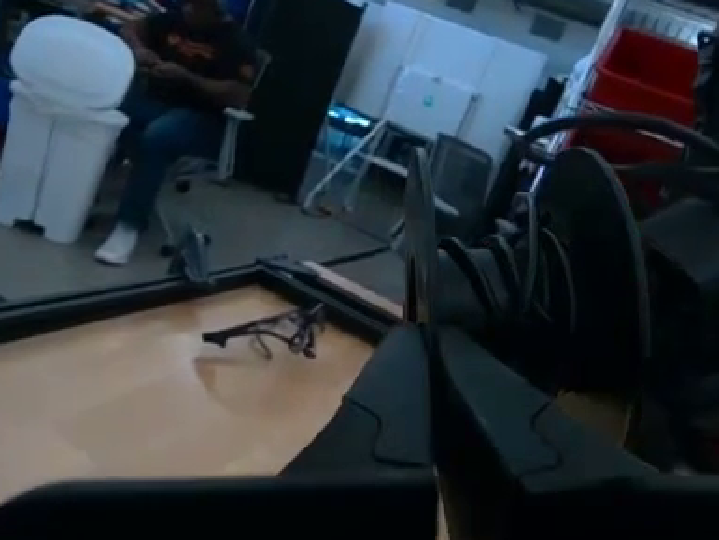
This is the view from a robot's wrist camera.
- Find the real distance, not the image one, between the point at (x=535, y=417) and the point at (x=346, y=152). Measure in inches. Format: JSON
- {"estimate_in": 187.2}
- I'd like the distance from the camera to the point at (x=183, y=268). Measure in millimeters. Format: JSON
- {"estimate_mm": 603}
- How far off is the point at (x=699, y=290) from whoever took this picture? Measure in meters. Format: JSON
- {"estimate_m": 0.229}
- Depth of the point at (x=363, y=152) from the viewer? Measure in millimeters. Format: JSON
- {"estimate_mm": 4708}
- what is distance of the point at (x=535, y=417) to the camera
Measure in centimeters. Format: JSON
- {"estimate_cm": 7.1}
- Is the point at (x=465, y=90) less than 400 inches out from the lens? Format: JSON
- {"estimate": true}
